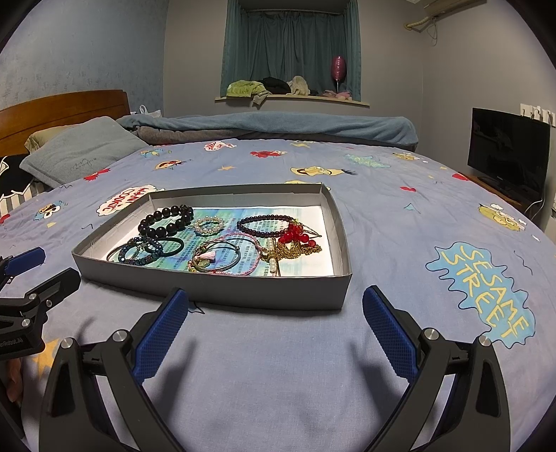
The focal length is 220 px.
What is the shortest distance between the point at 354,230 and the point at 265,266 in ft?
0.395

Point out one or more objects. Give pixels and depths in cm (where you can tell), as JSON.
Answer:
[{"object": "black TV", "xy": [509, 153]}, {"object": "shallow grey cardboard tray", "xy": [240, 291], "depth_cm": 14.9}, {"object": "blue Sesame Street cartoon sheet", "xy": [382, 369], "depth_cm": 10.2}, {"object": "black bead bracelet", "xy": [166, 220]}, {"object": "small pearl ring-shaped bracelet", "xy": [207, 225]}, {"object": "dark purple bead bracelet", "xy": [265, 226]}]

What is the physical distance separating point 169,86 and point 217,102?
25.82 inches

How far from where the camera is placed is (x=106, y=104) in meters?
1.081

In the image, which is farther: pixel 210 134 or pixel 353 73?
pixel 353 73

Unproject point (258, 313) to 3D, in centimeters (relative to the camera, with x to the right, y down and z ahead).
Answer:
(-1.4, 6.5, 15.2)

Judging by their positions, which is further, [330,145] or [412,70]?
[412,70]

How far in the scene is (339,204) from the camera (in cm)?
33.2

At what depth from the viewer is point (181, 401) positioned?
84 millimetres

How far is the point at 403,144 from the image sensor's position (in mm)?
983

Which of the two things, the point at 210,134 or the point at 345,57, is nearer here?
the point at 210,134

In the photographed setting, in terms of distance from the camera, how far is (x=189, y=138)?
1.062 m

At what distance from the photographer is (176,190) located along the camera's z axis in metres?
0.325

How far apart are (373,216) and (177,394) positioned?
0.996ft

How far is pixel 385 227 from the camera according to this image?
0.263 meters

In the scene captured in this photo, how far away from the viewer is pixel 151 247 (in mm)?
240

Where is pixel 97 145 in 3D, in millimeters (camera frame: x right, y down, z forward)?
(-881, -402, 743)

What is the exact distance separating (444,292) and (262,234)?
8.16 inches
